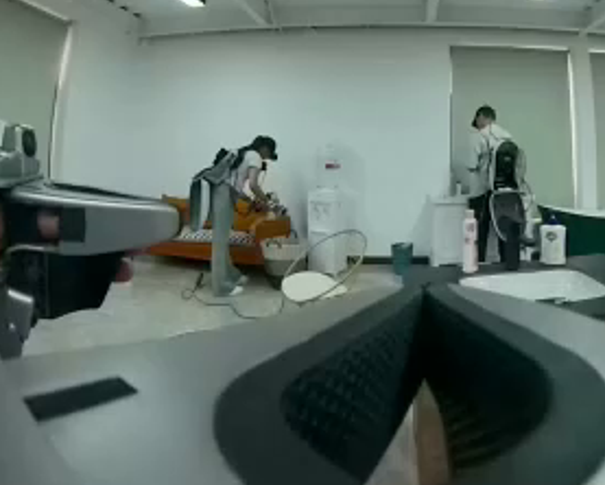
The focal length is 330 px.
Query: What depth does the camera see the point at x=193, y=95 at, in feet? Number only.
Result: 13.1
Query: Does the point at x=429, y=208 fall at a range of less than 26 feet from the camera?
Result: Yep.
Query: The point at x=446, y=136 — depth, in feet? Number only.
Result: 10.4
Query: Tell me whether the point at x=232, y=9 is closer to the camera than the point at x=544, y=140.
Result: Nope.
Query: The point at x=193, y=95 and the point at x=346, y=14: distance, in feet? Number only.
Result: 7.0
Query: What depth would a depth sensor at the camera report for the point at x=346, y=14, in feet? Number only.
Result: 10.0
